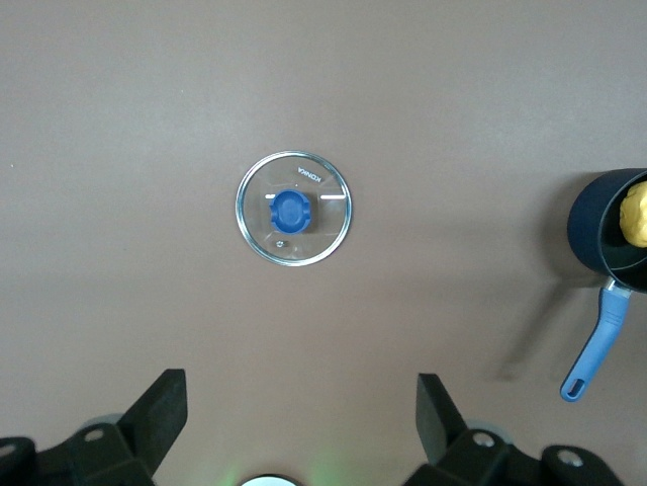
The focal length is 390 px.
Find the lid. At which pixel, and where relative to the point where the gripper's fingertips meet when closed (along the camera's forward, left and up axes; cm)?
(293, 209), offset (37.3, 3.5, 11.4)

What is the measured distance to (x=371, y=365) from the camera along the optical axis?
63.7 centimetres

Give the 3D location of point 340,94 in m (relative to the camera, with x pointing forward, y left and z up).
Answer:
(0.563, -0.019, 0.220)

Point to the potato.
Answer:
(634, 215)

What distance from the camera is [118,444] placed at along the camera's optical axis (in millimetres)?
100

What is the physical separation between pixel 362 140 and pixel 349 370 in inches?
14.29

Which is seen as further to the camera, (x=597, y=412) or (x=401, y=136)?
(x=597, y=412)

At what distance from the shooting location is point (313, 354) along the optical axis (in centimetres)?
63.6

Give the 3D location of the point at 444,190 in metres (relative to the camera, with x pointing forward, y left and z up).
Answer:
(0.583, -0.175, 0.084)

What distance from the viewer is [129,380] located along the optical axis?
65.5 centimetres

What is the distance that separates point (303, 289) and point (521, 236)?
34.2cm

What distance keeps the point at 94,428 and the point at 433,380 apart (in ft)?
0.358

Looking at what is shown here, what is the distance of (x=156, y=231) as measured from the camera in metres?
0.608

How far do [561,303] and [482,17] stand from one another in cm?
43.8

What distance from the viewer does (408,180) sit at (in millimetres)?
582

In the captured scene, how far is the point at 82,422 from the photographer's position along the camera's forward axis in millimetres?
672

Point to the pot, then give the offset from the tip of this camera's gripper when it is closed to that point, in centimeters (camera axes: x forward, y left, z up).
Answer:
(597, 238), offset (33.9, -36.2, 7.4)

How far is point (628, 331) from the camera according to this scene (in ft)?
2.003

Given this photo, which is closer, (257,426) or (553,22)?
(553,22)
